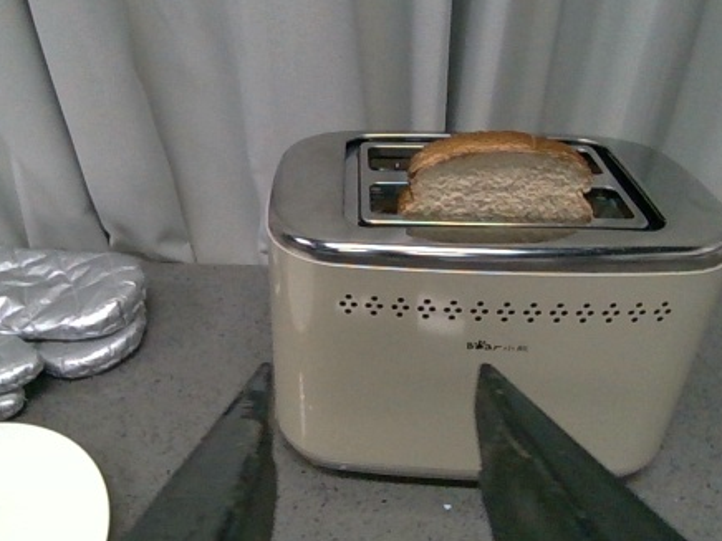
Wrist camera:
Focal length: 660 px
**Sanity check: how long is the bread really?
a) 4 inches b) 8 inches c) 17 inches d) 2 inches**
a) 4 inches

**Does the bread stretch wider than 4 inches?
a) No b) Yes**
a) No

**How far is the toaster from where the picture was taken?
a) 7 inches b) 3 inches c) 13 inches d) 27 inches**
c) 13 inches

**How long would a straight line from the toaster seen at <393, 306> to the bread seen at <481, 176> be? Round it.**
3 inches.

